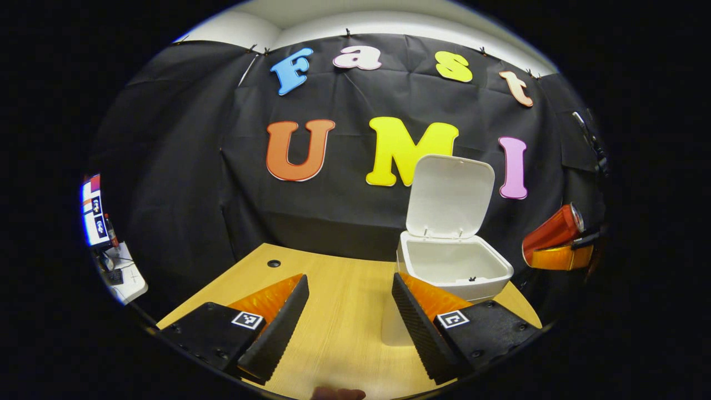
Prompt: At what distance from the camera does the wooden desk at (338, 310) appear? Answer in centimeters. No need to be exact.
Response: About 38 cm

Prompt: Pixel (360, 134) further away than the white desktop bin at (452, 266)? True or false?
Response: True

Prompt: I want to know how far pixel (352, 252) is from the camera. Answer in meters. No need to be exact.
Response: About 0.67 m

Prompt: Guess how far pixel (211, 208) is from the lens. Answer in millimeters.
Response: About 592 mm

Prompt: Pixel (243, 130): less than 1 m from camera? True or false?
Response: True

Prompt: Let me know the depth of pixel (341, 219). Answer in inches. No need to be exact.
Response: About 25 in

